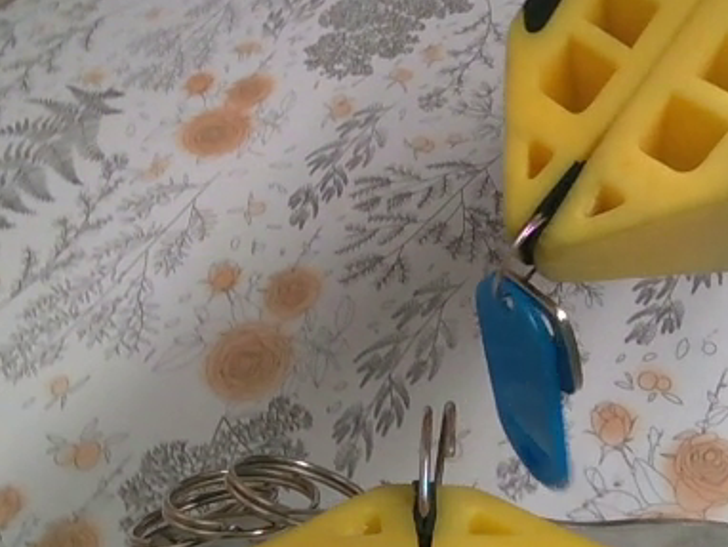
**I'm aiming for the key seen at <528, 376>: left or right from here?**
right

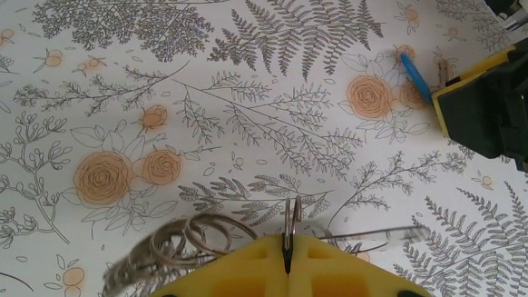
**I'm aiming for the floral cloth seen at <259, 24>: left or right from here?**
left

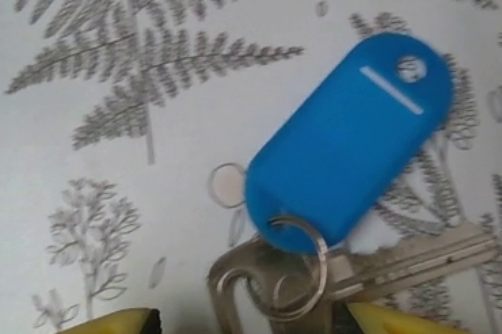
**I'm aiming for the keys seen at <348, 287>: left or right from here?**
right

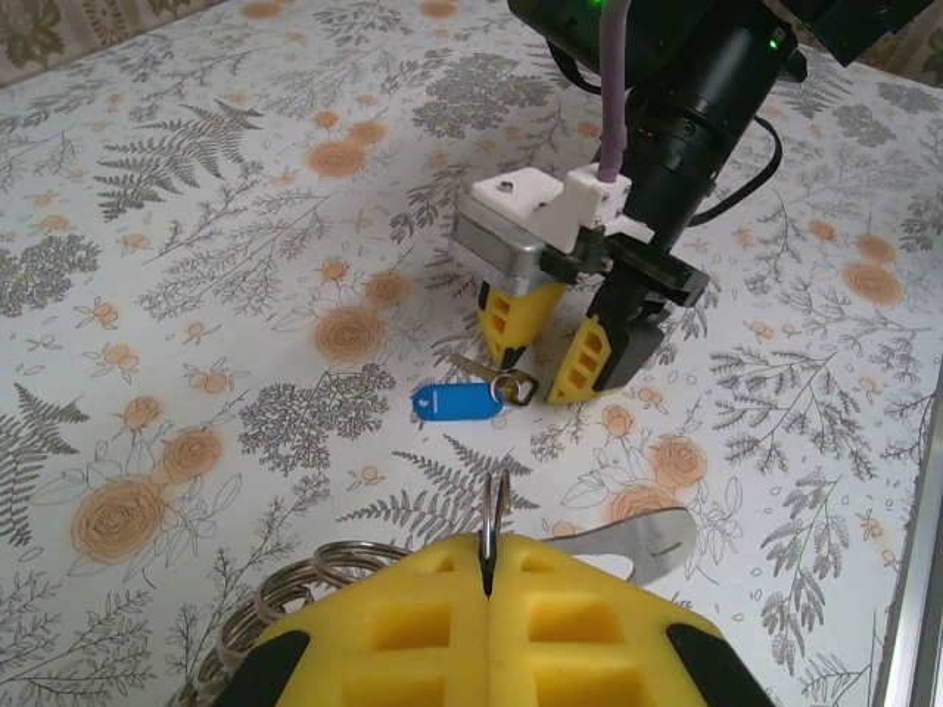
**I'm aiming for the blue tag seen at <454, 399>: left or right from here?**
left

